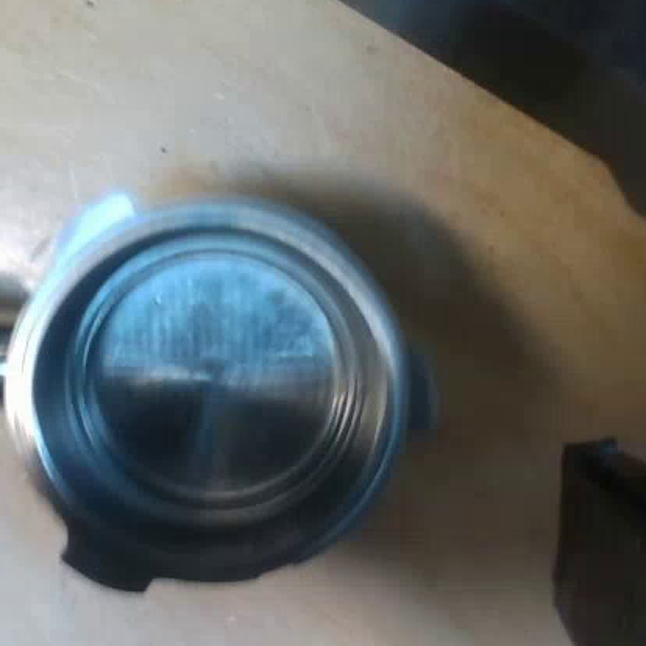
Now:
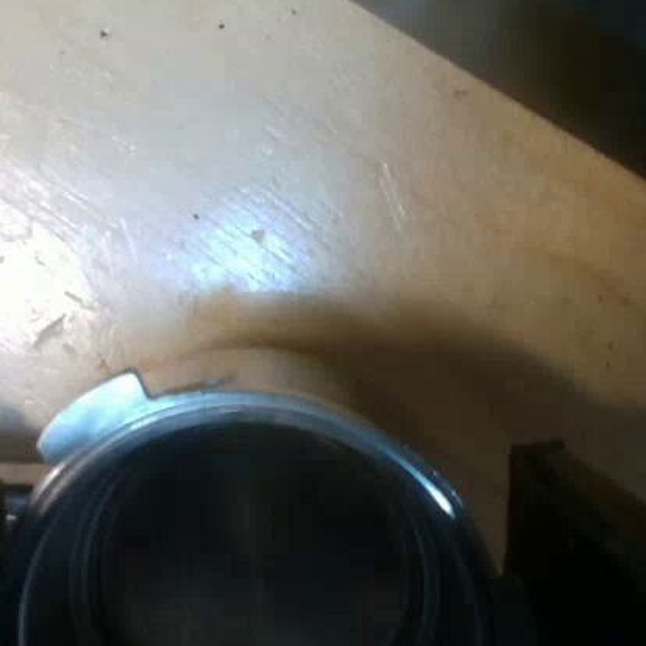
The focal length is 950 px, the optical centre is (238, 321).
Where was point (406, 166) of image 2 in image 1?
[330, 107]
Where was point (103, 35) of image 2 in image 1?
[89, 4]
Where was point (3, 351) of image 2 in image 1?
[4, 265]
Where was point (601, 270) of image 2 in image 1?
[483, 188]
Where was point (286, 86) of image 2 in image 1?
[235, 44]
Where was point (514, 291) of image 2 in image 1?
[416, 206]
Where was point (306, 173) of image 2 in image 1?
[251, 114]
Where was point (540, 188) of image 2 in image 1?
[435, 123]
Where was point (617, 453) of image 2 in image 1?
[500, 337]
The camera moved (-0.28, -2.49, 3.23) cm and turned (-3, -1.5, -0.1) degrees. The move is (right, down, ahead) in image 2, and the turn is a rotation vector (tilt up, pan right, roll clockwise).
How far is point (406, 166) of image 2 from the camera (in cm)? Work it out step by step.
Same point in image 1: (330, 107)
Lens distortion: small
With the camera's turn undone = (330, 107) rotated by (3, 1.5, 0.1) degrees = (357, 54)
Shift in y = 54 - 166 = -112 px
Pixels from centre = 54 - 321 = -267 px
Depth = (focal length * move down - pixels from centre * move ahead) / shift = (950 * (-2.49) - (-267) * 3.23) / (-112) = (-2365.5 - (-862.41)) / (-112) = -1503.09 / (-112) = 13.4 cm
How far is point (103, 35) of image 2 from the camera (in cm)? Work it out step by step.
Same point in image 1: (89, 4)
Lens distortion: small
With the camera's turn undone = (89, 4) rotated by (3, 1.5, 0.1) degrees = (112, -51)
Shift in y = -51 - 35 = -86 px
Pixels from centre = -51 - 321 = -372 px
Depth = (focal length * move down - pixels from centre * move ahead) / shift = (950 * (-2.49) - (-372) * 3.23) / (-86) = (-2365.5 - (-1201.56)) / (-86) = -1163.94 / (-86) = 13.5 cm
